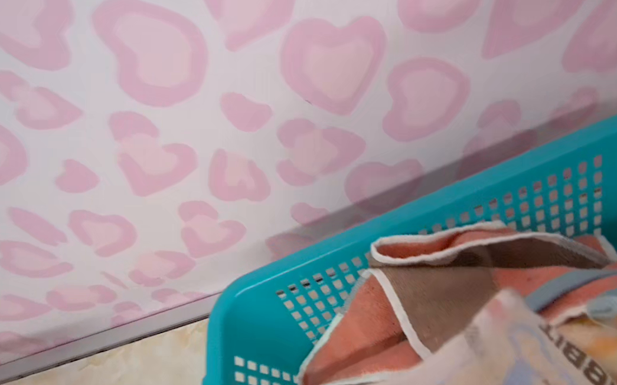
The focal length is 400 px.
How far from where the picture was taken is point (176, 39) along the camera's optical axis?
0.857ft

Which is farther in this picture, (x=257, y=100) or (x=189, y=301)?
(x=189, y=301)

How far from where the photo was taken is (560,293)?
0.23 meters

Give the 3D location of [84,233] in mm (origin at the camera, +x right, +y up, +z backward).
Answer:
(-209, -37, -384)

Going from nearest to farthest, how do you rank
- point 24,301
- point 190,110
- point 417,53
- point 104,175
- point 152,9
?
point 152,9 < point 417,53 < point 190,110 < point 104,175 < point 24,301

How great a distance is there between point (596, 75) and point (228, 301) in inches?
12.82

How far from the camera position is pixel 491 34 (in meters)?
0.27

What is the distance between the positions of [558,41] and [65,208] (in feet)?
1.37

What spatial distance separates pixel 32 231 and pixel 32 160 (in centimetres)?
8.8

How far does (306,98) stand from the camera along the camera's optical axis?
29.7 centimetres

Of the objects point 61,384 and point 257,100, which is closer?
point 257,100

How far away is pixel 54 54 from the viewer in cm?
26.4

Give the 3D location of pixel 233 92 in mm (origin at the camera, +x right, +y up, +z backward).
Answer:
(-53, 67, -290)

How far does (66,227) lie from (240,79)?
224 mm

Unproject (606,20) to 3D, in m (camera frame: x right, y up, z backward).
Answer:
(0.207, 0.112, -0.267)

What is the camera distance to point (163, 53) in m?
0.27

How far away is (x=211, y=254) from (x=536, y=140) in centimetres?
33.0

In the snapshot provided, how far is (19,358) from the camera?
0.52 m

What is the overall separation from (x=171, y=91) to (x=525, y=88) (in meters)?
0.27

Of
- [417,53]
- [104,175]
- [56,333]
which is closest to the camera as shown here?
[417,53]

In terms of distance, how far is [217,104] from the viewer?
0.29 meters

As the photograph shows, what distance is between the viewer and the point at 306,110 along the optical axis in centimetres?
30.4

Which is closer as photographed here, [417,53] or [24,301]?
[417,53]
